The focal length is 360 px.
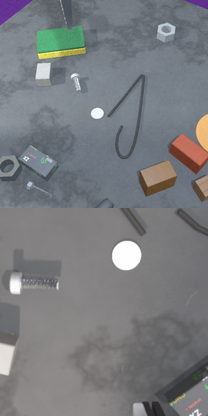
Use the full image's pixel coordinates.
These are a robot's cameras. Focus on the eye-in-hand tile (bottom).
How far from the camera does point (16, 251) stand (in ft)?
0.995

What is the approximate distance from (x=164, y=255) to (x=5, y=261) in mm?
138

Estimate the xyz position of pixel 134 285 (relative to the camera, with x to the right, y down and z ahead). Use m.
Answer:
(0.027, -0.023, 0.319)

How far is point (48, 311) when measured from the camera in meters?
0.320

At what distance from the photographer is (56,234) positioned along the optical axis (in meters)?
0.302

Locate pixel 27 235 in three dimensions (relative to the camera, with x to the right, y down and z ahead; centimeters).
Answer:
(-6.5, -6.5, 30.0)

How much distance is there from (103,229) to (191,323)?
118mm

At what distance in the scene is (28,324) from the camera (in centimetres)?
32.3

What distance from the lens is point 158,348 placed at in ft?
1.110

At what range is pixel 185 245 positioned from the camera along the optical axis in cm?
31.3

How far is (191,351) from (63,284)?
5.34 inches

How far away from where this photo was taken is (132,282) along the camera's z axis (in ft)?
1.045

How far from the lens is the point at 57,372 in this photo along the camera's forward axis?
33.8cm
